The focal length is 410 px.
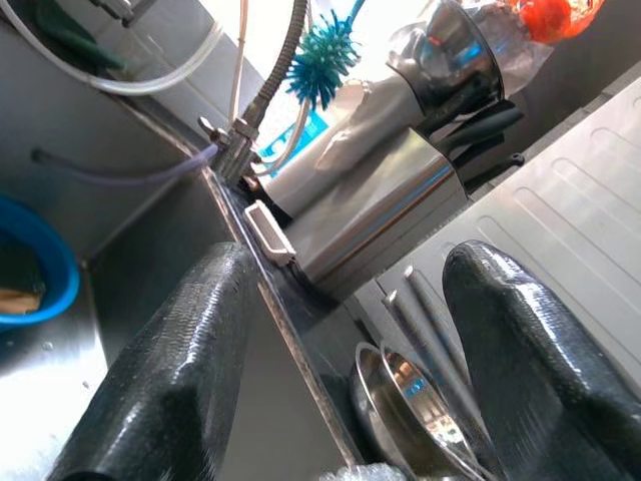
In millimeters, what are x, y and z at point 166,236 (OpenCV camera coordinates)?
(-186, -3, 469)

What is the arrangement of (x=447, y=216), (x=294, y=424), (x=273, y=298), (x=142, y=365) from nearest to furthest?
(x=142, y=365)
(x=294, y=424)
(x=273, y=298)
(x=447, y=216)

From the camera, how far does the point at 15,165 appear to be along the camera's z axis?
1.313ft

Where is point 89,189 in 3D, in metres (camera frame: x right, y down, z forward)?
(-0.271, -0.057, 0.457)

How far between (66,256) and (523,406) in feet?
1.591

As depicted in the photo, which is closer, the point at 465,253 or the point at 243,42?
the point at 465,253

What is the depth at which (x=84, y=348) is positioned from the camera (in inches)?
17.10

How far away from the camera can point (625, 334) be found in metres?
0.573

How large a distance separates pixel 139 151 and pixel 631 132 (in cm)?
77.0

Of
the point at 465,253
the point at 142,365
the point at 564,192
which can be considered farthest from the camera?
the point at 564,192

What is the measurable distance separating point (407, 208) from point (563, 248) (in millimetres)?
345

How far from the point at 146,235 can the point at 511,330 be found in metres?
0.483

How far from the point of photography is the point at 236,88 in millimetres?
443

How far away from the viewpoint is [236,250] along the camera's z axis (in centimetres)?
9.3

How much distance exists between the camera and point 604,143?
2.232 ft

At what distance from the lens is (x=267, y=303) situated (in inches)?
14.98

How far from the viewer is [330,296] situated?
50.5 centimetres

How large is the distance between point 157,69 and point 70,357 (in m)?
0.324

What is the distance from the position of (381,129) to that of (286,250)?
0.194 metres

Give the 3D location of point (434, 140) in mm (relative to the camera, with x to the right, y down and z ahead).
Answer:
(134, -120, 481)

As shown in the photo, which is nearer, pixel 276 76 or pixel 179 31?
pixel 276 76

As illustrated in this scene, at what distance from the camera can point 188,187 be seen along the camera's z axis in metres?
0.483

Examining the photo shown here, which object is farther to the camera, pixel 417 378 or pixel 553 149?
pixel 553 149
